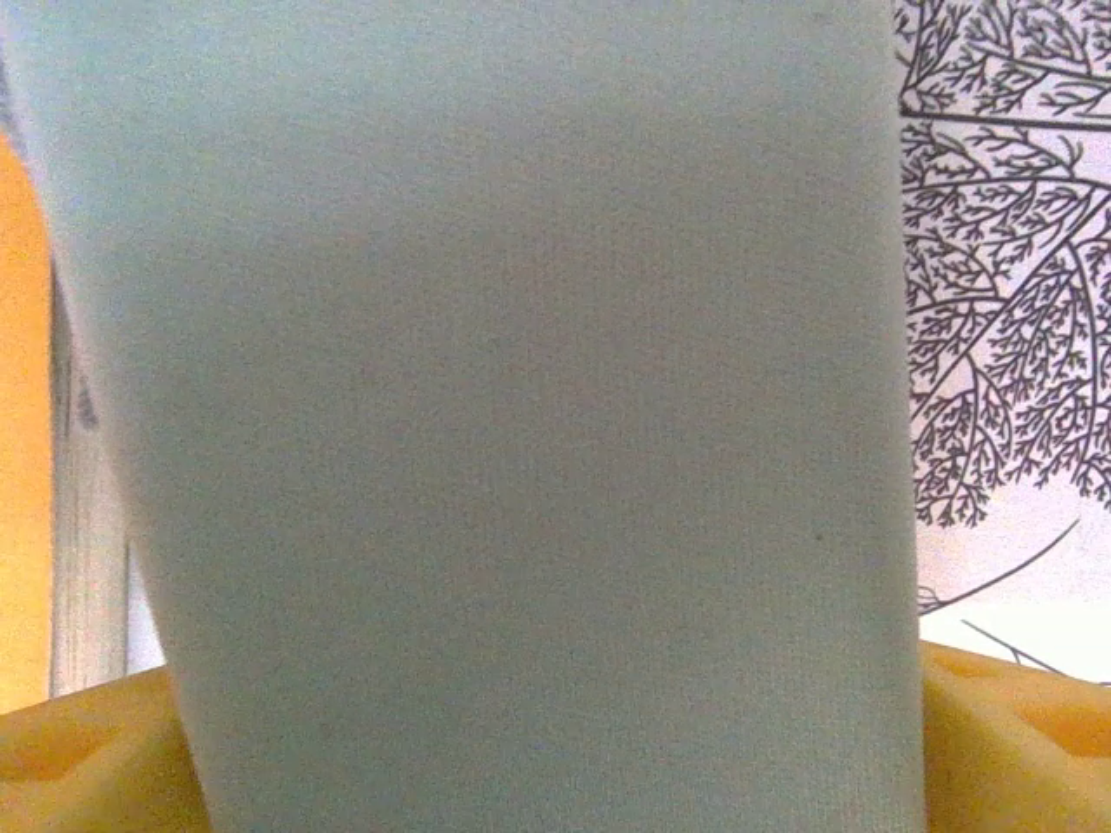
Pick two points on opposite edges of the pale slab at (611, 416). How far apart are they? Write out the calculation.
Physical size ~ 6.8 cm
Endpoints: (99, 416), (907, 416)
Size in the image = 907 - 99 = 808 px
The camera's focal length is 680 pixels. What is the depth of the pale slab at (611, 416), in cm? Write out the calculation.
Depth = focal length * physical size / size in the image = 680 * 6.8 / 808 = 5.7 cm
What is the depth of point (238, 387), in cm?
5.3
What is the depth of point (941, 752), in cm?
7.2
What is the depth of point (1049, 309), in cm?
9.4
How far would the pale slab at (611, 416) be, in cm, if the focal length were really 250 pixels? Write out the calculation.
Depth = focal length * physical size / size in the image = 250 * 6.8 / 808 = 2.1 cm
